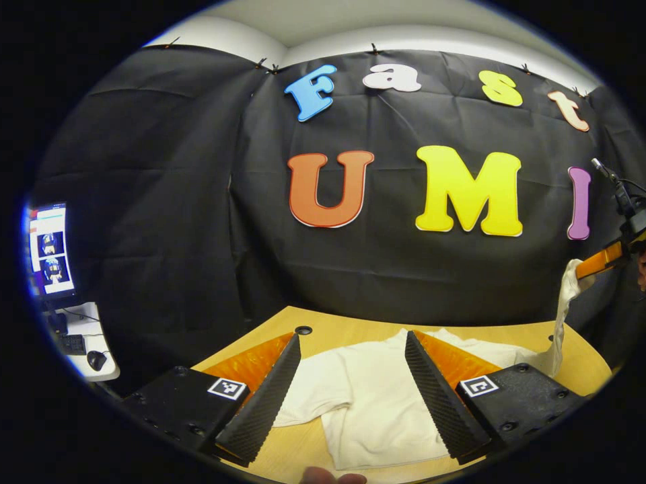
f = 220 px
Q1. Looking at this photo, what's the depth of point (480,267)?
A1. Roughly 49.7 cm.

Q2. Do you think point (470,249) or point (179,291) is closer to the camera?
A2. Point (470,249), by the look of it.

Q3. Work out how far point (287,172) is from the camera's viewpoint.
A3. About 75.0 cm from the camera.

